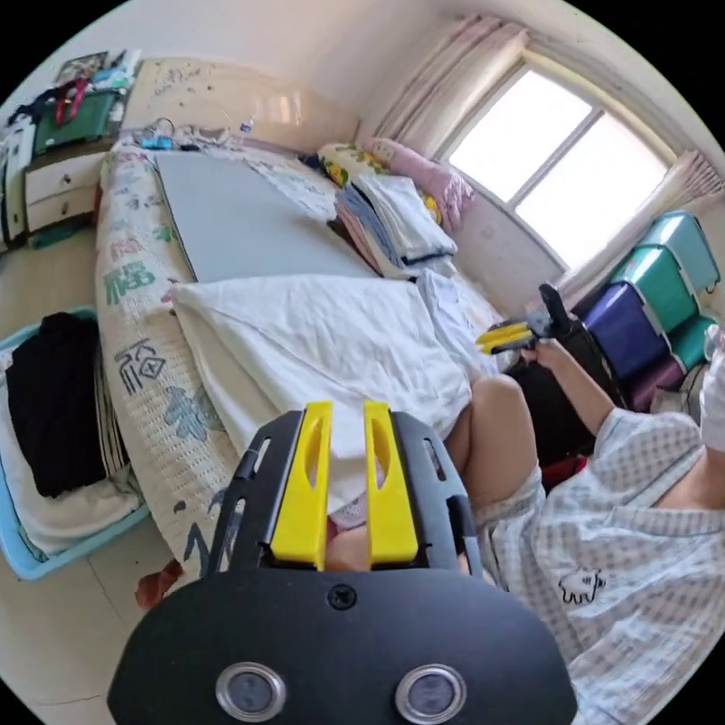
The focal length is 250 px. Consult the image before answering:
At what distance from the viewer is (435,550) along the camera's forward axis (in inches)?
2.12

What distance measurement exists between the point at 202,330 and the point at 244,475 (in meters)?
0.273

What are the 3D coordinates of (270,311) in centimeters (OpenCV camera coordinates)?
(-13.0, -7.5, 34.7)

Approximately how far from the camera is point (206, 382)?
0.241 m

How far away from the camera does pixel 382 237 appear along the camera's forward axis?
68.1 cm

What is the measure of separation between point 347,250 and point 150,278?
0.505 meters

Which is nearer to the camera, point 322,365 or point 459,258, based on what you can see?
point 322,365

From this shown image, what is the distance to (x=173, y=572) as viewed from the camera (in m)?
0.183

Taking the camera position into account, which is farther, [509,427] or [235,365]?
[509,427]

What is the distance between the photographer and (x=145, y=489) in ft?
0.577

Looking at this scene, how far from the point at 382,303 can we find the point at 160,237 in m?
0.473

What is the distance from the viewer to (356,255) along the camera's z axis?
688mm

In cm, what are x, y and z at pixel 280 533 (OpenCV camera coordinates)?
(-2.2, 4.7, 5.7)

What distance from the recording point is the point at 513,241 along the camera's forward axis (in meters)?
1.428

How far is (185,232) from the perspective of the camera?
382 millimetres

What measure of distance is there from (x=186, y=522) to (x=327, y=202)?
3.768 ft

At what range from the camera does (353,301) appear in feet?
1.552

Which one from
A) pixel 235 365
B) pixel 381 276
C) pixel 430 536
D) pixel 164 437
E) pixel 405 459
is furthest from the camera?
pixel 381 276

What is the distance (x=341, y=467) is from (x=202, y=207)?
2.103 ft

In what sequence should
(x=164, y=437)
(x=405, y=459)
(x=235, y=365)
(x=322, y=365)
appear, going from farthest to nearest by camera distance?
(x=322, y=365) > (x=235, y=365) > (x=164, y=437) > (x=405, y=459)

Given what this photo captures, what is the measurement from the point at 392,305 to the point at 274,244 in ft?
0.929

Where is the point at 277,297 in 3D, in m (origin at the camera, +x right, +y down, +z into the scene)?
(-0.128, -0.102, 0.372)

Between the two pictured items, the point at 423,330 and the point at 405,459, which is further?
the point at 423,330
